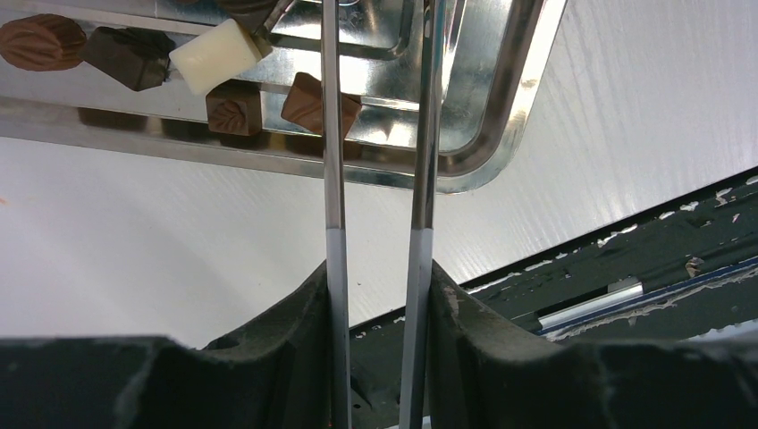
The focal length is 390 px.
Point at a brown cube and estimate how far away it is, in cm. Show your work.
Position in the image: (232, 100)
Edges: (206, 108), (260, 108)
Apparent size = 260 − 206 = 54 px
True size ≈ 2.5 cm
Distance from the camera = focal length × true size ÷ apparent size = 390 × 2.5 ÷ 54 = 18.1 cm
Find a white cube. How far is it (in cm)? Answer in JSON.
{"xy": [219, 54], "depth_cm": 17.0}
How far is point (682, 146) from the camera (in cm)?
20.2
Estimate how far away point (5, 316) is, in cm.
30.4
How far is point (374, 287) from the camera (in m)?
0.267
